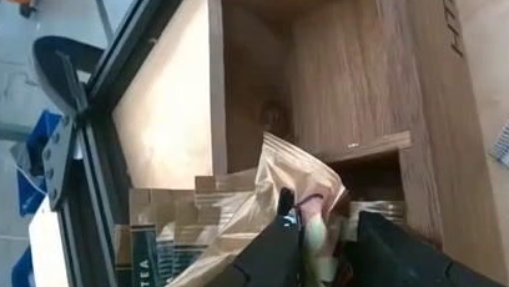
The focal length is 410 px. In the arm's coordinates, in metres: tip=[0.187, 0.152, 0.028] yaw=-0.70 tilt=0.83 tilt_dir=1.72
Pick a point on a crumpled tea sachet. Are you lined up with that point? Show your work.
Crumpled tea sachet: pixel (306, 189)
Spot straight below the gripper: (385, 222)
Error right in the image ≈ 0.001 m
Error up in the image ≈ 0.008 m
Image right, in the arm's axes = (cos(yaw), sin(yaw)) = (cos(-0.70), sin(-0.70)) = (0.765, -0.644)
Image up, in the arm's axes = (-sin(yaw), cos(yaw)) = (0.644, 0.765)
Move = error right × image right + error up × image up = 0.001 × (0.765, -0.644) + 0.008 × (0.644, 0.765) = (0.006, 0.005) m
New position = tip + move = (0.187, 0.152) + (0.006, 0.005) = (0.193, 0.157) m
Length of the move = √(0.006² + 0.005²) = 0.008 m
Lined up (within 0.02 m)? 0.008 < 0.02, so yes
